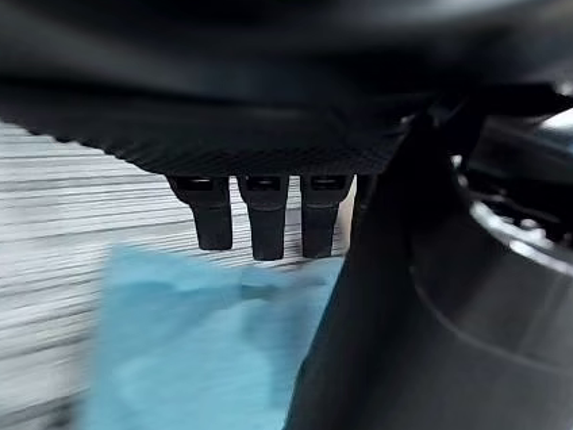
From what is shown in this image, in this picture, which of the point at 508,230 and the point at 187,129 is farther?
the point at 187,129

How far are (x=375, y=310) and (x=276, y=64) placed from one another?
1.54 inches

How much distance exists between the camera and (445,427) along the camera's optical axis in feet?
0.202

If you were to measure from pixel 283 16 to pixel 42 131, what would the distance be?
43 mm

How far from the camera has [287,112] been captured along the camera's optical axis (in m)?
0.065

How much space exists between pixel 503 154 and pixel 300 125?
31 millimetres

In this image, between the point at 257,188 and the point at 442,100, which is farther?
the point at 257,188

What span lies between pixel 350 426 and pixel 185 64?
0.064m

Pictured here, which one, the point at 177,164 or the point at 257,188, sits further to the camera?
the point at 257,188

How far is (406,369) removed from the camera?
61mm

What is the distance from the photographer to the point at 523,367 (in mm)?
54

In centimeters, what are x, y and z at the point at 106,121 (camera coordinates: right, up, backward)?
(-2.9, 1.5, -6.7)

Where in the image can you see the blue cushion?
(191,377)

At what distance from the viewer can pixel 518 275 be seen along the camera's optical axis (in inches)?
1.91

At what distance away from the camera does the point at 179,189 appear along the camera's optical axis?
0.129 m

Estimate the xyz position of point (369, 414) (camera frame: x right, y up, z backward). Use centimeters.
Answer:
(1.4, -3.3, -6.8)

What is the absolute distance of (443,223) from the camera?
0.053 m

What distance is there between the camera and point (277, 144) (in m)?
0.075
